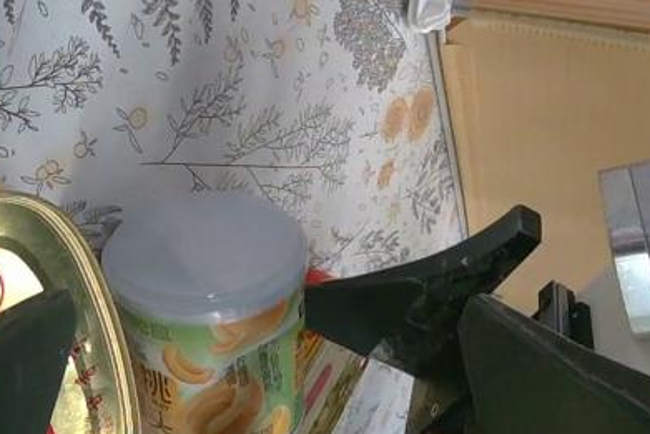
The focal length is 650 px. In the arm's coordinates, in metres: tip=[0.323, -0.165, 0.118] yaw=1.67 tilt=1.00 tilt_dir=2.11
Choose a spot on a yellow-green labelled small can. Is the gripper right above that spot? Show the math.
Yellow-green labelled small can: at (201, 268)
Going straight down, the gripper lands at: (76, 220)
Gap right in the picture ~ 0.038 m
Gap up in the picture ~ -0.033 m
Picture right, in the arm's axes = (cos(yaw), sin(yaw)) = (cos(1.67), sin(1.67)) = (-0.099, 0.995)
Picture up, in the arm's axes = (-sin(yaw), cos(yaw)) = (-0.995, -0.099)
Move = gap right * picture right + gap up * picture up = 0.038 * (-0.099, 0.995) + (-0.033) * (-0.995, -0.099) = (0.029, 0.041) m
Target = tip + move = (0.323, -0.165) + (0.029, 0.041) = (0.352, -0.124) m
Length of the move = sqrt(0.029**2 + 0.041**2) = 0.050 m
Lined up (within 0.02 m)? 0.050 >= 0.02, so no
